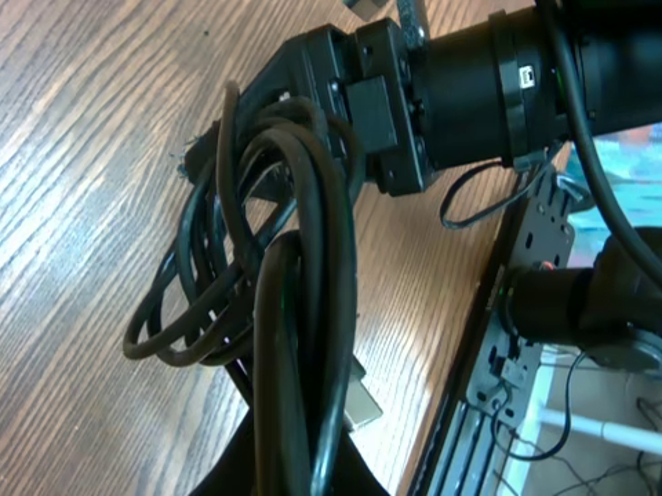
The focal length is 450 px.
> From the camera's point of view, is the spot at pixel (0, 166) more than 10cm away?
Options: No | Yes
Yes
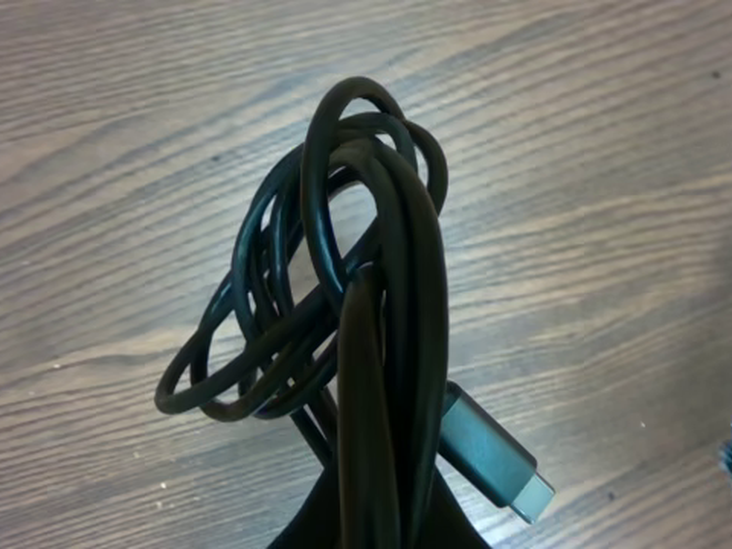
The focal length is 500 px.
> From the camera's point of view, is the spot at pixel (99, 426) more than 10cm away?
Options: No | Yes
Yes
